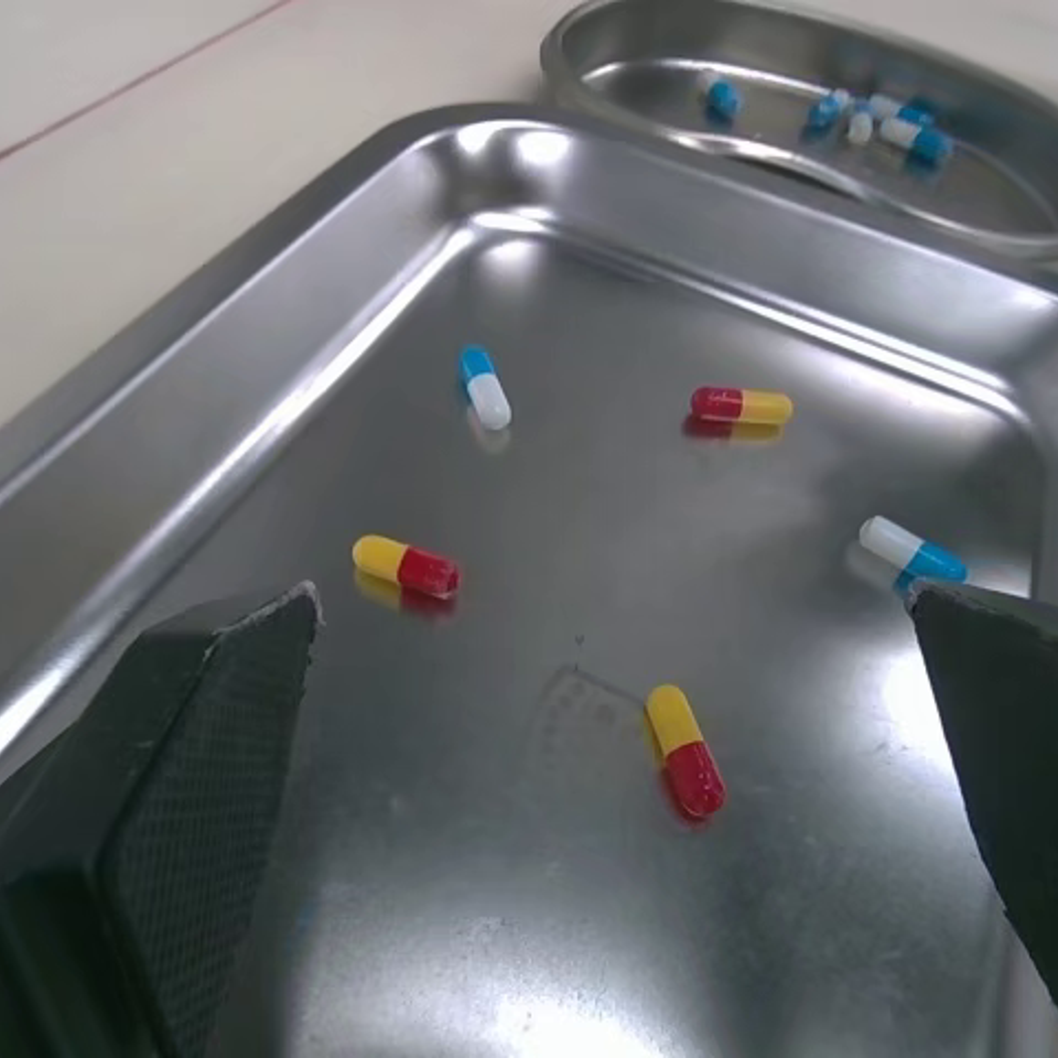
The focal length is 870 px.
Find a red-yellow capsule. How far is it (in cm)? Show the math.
Pixel: (697, 783)
Opposite edges: (658, 689), (708, 814)
Span in the image = √((708 − 658)² + (814 − 689)²) = 135 px
Physical span ≈ 2.3 cm
Distance from the camera = focal length × physical span ÷ span in the image = 870 × 2.3 ÷ 135 = 14.8 cm
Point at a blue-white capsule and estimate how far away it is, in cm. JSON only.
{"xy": [477, 369], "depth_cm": 19.5}
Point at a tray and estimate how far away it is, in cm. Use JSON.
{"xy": [490, 887], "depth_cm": 13.0}
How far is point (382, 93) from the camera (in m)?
0.269
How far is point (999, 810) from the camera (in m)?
0.082
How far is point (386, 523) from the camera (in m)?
0.171
